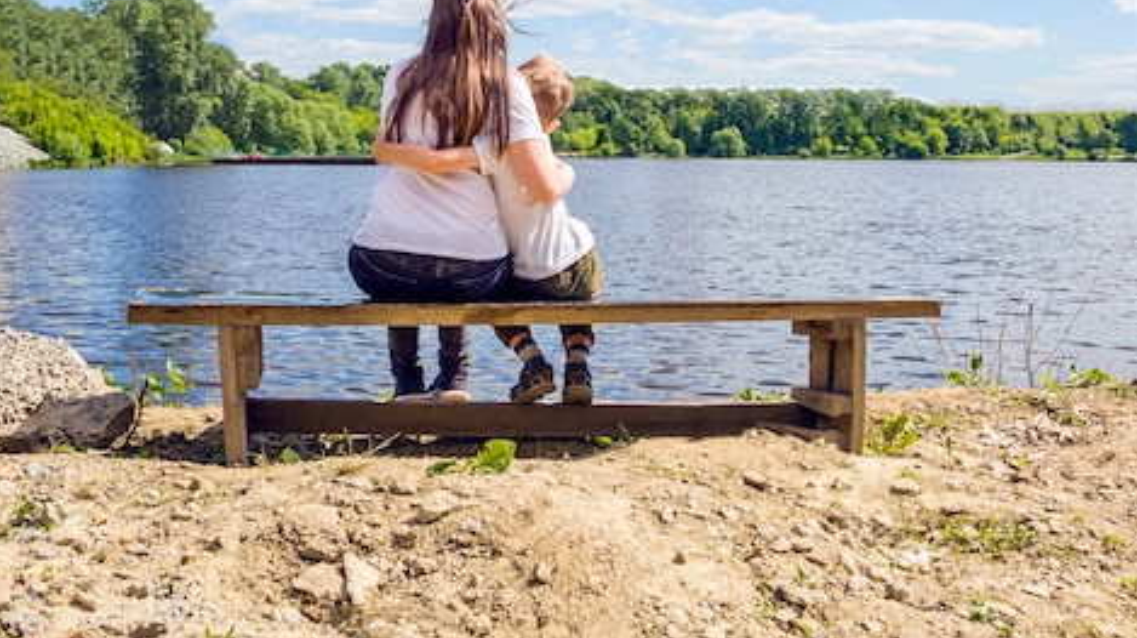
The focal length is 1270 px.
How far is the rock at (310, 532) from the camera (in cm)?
432.0
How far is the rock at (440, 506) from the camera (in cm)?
447.7
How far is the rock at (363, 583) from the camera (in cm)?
406.6
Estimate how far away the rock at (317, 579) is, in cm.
405.9
